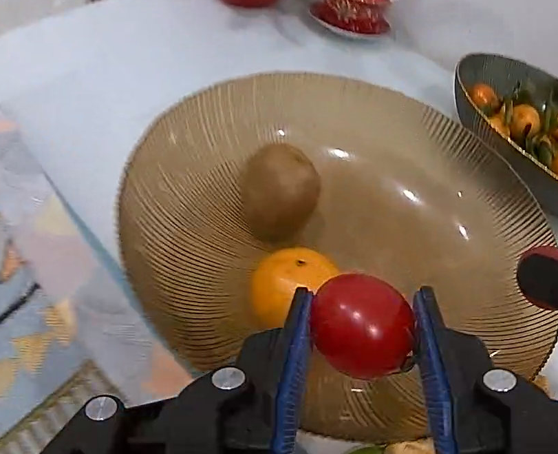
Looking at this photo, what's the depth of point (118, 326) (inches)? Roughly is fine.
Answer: around 9 inches
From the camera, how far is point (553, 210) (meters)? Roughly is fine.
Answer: around 0.33 meters
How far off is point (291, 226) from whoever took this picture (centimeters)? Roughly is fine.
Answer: around 28 centimeters
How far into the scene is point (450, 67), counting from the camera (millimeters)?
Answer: around 561 millimeters
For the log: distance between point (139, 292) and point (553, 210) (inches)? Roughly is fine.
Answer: around 14 inches
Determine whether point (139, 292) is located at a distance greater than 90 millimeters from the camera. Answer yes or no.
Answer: yes
